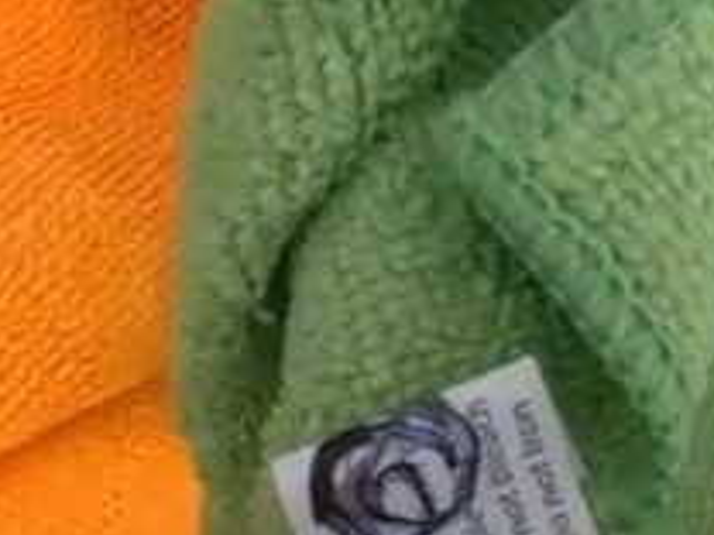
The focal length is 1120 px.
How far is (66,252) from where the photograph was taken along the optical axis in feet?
0.48

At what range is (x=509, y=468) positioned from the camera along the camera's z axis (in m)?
0.09

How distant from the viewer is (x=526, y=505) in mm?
85

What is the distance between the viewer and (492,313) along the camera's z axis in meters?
0.09

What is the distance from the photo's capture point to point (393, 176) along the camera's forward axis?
0.287ft

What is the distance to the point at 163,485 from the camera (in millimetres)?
151

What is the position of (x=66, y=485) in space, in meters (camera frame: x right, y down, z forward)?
(-0.041, 0.030, 0.151)

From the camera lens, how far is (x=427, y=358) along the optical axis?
0.09 metres

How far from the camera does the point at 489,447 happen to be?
0.09m

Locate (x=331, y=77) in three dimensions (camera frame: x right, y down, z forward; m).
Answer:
(-0.002, -0.014, 0.085)

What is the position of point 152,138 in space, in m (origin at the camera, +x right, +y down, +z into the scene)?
(-0.028, -0.017, 0.153)

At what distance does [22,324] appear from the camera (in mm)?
145

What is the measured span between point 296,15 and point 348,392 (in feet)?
0.09
